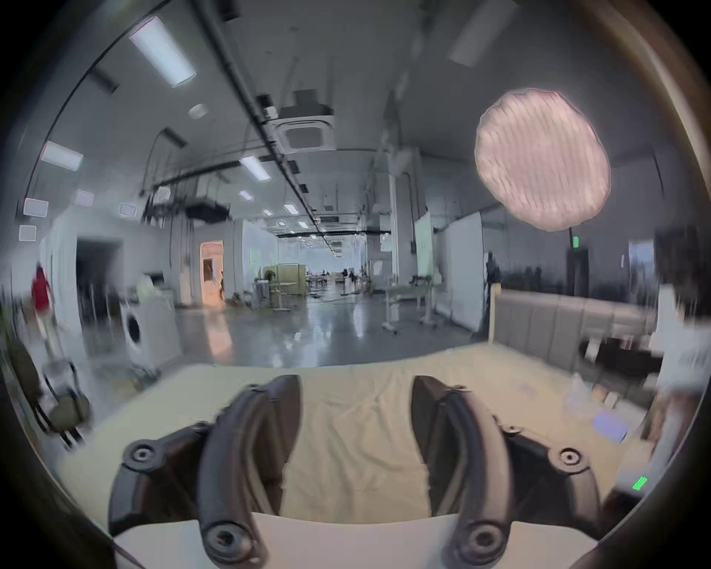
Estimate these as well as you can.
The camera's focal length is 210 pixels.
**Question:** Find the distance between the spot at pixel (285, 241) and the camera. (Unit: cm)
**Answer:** 739.2 cm

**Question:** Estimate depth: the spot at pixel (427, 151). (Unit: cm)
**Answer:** 610.4 cm

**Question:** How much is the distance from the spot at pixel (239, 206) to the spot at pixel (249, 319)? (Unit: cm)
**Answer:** 475.5 cm

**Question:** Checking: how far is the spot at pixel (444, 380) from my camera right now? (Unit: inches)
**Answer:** 33.1 in

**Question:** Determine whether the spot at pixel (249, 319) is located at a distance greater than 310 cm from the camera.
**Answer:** Yes

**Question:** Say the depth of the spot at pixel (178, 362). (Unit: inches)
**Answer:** 75.7 in

